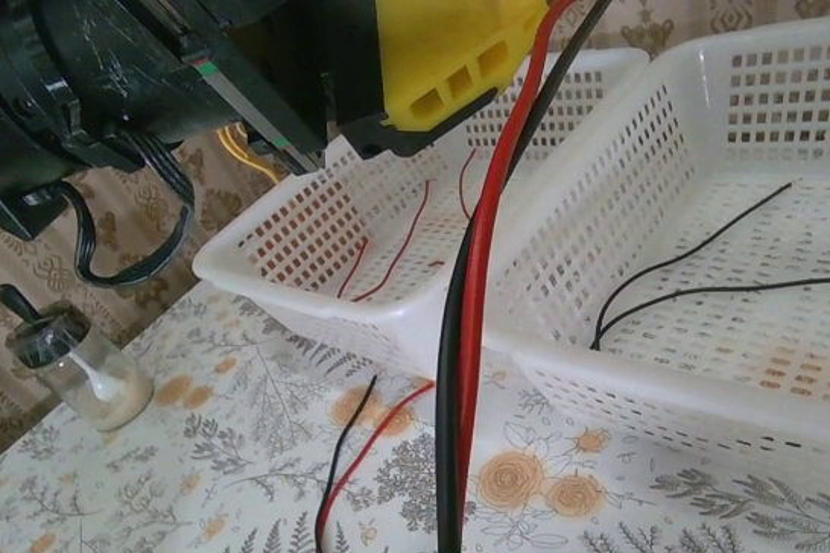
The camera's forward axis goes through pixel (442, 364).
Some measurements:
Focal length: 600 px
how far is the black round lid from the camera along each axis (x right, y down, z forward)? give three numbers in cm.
-33.1, -1.8, 48.0
